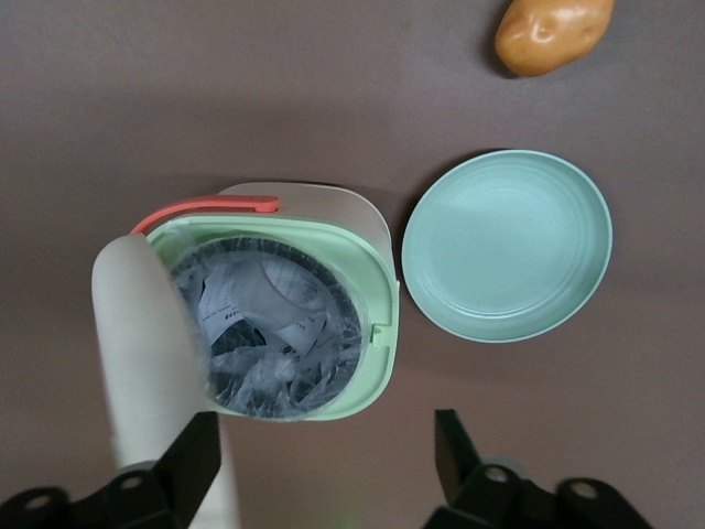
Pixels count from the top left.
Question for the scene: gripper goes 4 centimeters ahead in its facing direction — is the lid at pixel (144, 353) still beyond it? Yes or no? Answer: yes
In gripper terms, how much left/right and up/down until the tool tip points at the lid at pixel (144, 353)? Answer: Go 9.5 centimeters to the left and 0.3 centimeters up.
